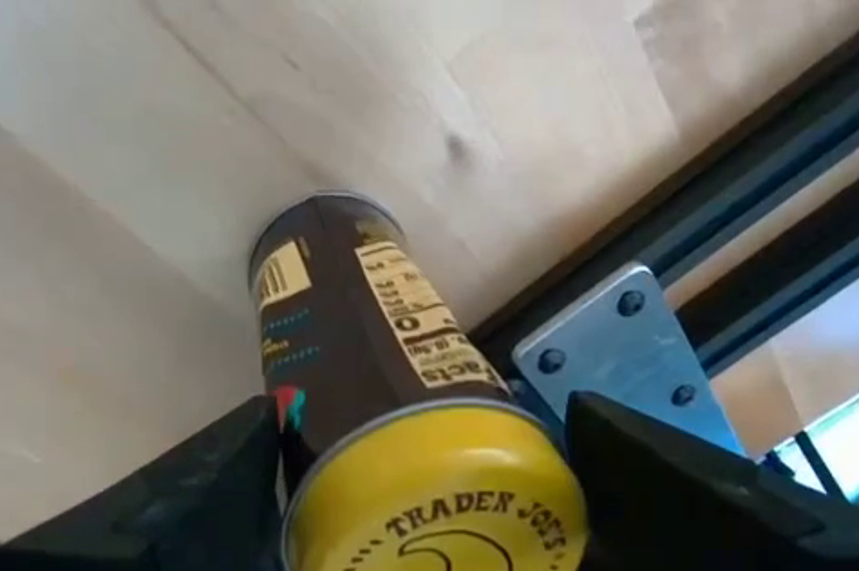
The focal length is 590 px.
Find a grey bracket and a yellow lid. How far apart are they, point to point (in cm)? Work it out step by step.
Grey bracket: pixel (610, 349), depth ~ 19.4 cm
Yellow lid: pixel (438, 533), depth ~ 8.4 cm
Difference across the image ~ 7.6 cm
Depth difference = 19.4 - 8.4 = 11.0 cm
Straight-line distance = sqrt(difference across the image**2 + depth difference**2) = sqrt(7.6**2 + 11.0**2) = 13.4 cm
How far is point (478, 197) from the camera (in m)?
0.179
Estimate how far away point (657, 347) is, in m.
0.198
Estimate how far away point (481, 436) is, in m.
0.083
